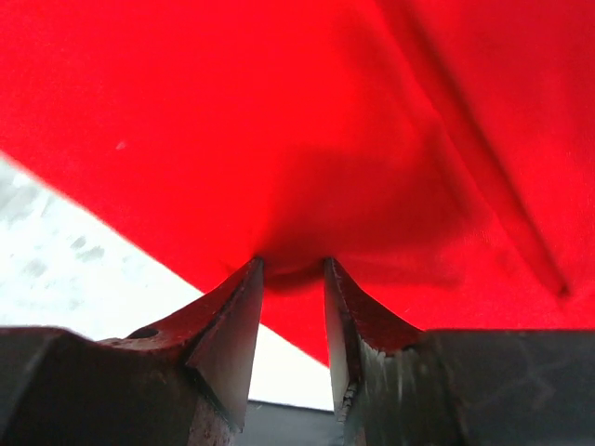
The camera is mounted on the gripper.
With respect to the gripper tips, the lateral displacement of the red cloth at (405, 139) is 38 millimeters right.
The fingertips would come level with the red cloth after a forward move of 16 millimeters.
